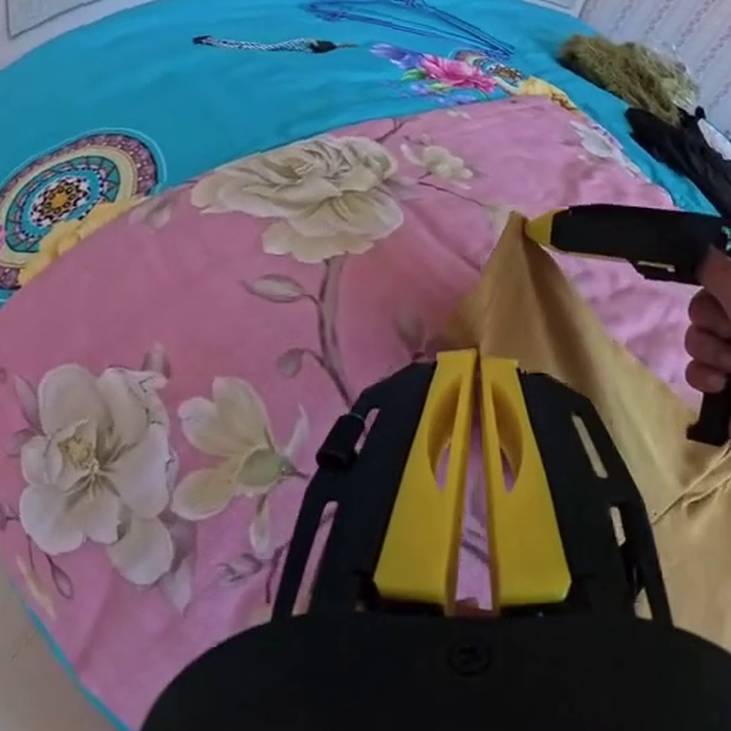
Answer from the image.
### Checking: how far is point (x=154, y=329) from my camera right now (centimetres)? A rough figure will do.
23 centimetres

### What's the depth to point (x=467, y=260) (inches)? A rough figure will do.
12 inches

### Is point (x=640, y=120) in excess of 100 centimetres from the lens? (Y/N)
N

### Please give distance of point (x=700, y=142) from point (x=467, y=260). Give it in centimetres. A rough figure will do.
79 centimetres

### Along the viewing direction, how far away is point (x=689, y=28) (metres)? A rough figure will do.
0.77 metres

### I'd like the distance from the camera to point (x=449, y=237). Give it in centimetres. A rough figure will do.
32 centimetres

